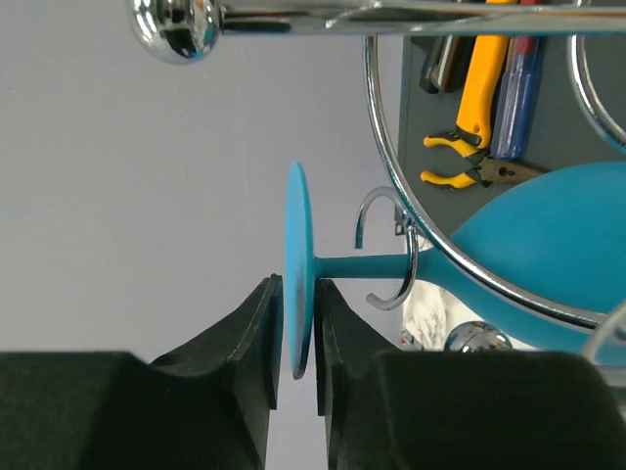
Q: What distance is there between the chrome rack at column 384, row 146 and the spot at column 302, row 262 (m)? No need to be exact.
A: Around 0.05 m.
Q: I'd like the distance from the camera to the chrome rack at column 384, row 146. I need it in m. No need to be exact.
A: Approximately 0.14 m.
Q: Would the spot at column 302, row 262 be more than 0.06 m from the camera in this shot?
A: yes
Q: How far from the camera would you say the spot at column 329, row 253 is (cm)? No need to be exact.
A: The depth is 58 cm.
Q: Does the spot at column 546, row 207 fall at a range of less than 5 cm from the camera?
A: no
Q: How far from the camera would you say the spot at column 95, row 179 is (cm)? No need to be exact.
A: Around 45 cm.
